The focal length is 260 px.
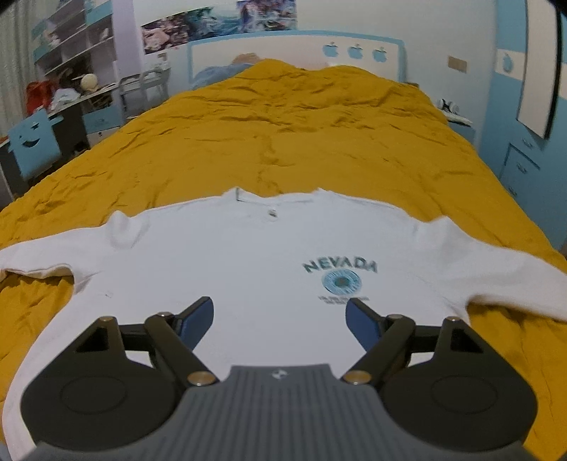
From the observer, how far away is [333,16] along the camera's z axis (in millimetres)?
1265

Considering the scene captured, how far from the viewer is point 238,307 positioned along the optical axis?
0.918ft

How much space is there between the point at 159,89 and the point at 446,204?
6.679ft

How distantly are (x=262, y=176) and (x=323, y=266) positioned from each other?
0.30 meters

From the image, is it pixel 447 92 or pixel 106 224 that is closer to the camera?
pixel 106 224

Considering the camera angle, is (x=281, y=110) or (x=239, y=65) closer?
(x=281, y=110)

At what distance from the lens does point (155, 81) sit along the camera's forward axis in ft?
4.97

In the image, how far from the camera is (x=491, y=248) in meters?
0.34

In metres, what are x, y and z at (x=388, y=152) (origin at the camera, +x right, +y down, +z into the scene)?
(0.294, -0.239, 0.655)

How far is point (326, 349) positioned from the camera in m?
0.24

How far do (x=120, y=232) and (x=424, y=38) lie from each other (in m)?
2.01

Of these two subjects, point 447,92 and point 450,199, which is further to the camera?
point 447,92

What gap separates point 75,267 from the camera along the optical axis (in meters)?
0.31

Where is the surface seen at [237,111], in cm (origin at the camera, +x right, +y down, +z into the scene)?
(-19.1, -56.8, 106.5)

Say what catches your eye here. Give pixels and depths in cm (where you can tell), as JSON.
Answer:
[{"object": "white long-sleeved sweatshirt", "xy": [262, 262], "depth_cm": 35.0}, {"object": "headboard", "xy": [294, 50], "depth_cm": 145.5}, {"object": "yellow bedspread", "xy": [301, 135], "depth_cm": 75.6}, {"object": "blue chair", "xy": [32, 145]}, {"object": "blue wardrobe", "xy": [521, 108]}]

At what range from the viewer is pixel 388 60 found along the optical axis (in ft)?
4.45

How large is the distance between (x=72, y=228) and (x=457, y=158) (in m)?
1.04

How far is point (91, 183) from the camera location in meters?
0.60
